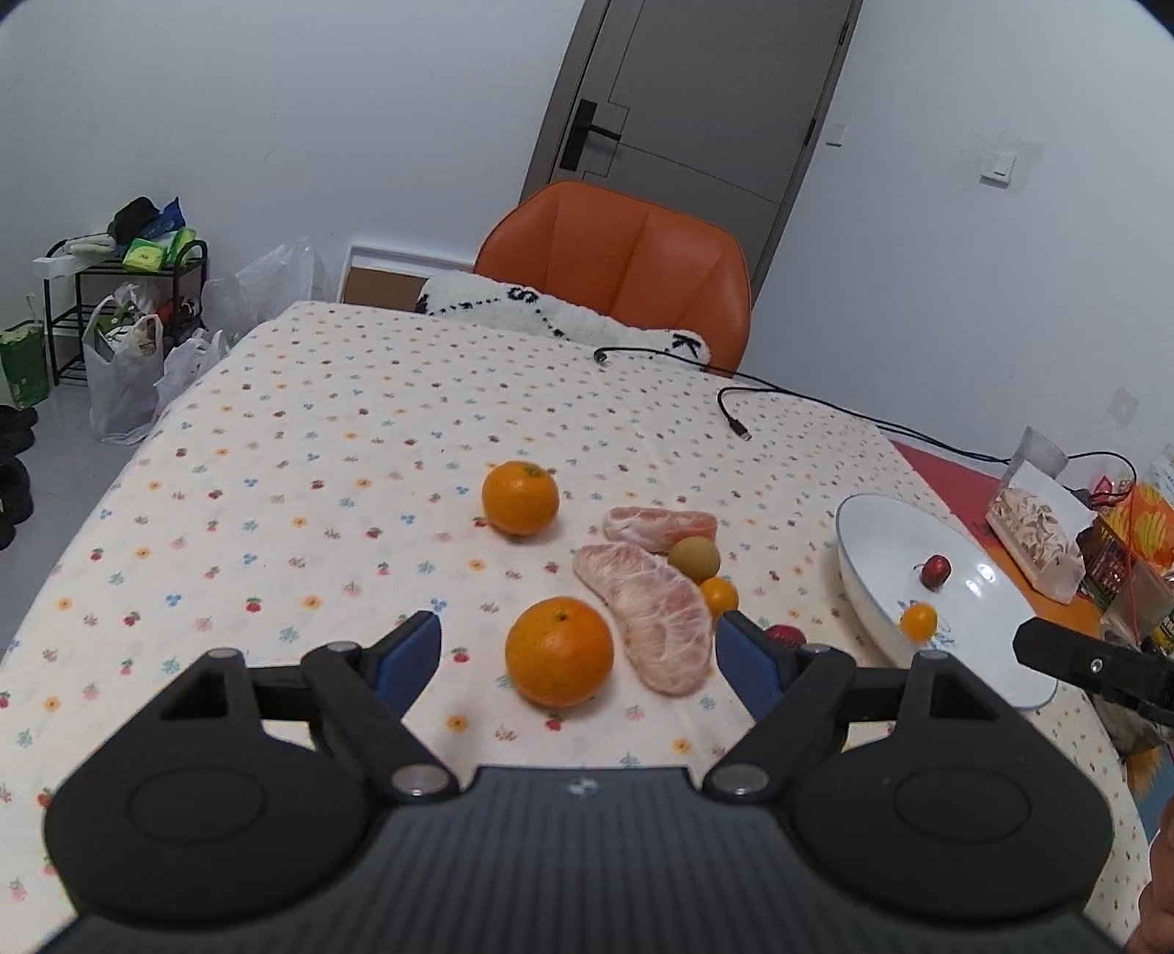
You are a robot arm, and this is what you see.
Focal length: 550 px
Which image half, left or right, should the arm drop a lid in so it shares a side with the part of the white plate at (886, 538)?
Right.

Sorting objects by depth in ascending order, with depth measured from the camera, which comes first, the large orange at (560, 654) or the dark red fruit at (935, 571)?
The large orange.

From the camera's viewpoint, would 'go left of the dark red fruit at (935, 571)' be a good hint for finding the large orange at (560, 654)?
Yes.

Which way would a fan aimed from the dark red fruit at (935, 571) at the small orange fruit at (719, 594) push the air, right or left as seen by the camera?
Left.

